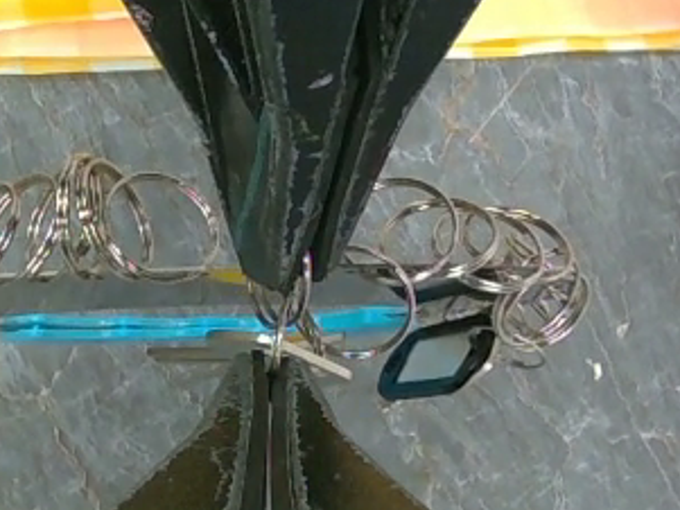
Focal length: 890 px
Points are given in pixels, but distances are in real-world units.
Q1. Can you estimate how far pixel (37, 445) is from pixel (452, 89)?
A1. 243 millimetres

Q2. Which of these two is further from the camera: pixel (32, 463), pixel (593, 305)?
A2. pixel (593, 305)

Q3. In terms of distance to the camera, which is greater: pixel (452, 89) or pixel (319, 461)?
A3. pixel (452, 89)

